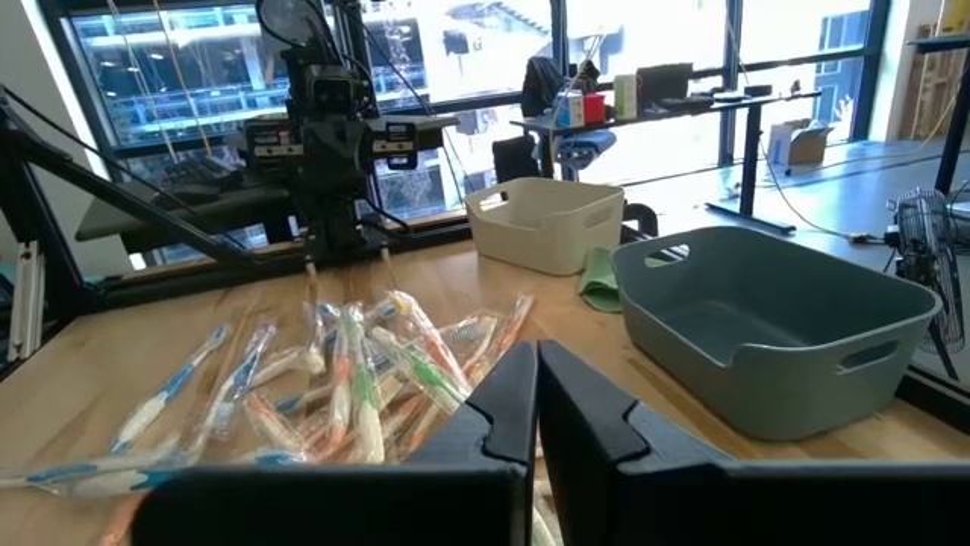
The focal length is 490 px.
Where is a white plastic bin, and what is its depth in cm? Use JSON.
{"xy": [537, 232], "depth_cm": 59.0}
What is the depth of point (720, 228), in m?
0.461
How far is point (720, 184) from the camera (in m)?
3.967
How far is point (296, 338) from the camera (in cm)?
51.9
